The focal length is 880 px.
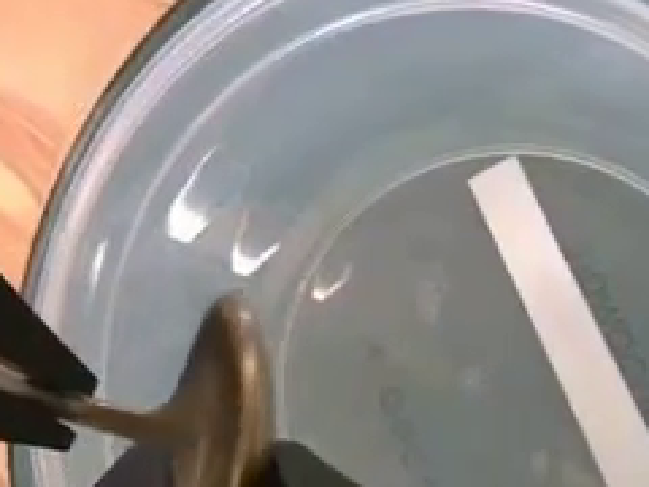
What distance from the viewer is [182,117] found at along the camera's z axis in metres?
0.201

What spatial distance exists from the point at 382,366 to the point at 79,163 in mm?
92

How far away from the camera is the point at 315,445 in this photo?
0.236 meters

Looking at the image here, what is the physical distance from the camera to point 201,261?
0.742 feet

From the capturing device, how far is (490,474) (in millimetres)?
212

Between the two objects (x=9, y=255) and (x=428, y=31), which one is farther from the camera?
(x=9, y=255)

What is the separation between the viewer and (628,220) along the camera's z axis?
0.208 metres

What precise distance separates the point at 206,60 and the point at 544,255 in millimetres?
89

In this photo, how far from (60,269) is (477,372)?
0.103m

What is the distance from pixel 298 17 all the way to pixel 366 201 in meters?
0.068

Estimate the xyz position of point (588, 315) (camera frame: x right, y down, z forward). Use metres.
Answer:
(0.057, 0.016, 0.208)

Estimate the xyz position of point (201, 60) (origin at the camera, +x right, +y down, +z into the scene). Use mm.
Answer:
(-27, -39, 193)

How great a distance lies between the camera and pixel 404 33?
0.189m

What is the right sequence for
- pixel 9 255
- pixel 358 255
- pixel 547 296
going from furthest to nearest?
1. pixel 9 255
2. pixel 358 255
3. pixel 547 296

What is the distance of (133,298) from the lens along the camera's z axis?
0.213 metres

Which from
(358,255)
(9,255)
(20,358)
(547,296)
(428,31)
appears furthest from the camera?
(9,255)

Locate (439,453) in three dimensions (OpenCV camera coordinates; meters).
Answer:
(0.027, 0.051, 0.219)

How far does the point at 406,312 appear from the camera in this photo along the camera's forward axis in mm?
230

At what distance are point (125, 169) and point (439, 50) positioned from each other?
73mm

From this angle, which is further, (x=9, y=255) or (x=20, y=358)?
(x=9, y=255)

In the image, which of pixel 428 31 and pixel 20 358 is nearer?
pixel 20 358

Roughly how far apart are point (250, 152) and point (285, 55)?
0.107 ft

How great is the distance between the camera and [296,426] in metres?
0.240
